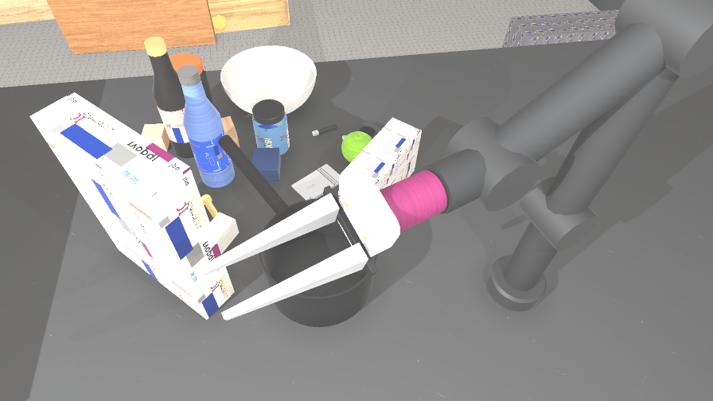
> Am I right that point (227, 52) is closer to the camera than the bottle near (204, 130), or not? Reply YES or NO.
NO
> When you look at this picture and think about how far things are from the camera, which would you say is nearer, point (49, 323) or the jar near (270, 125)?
point (49, 323)
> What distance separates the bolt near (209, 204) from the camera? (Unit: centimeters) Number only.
80.6
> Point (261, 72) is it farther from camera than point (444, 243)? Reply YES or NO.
YES
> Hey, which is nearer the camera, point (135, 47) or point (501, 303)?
point (501, 303)
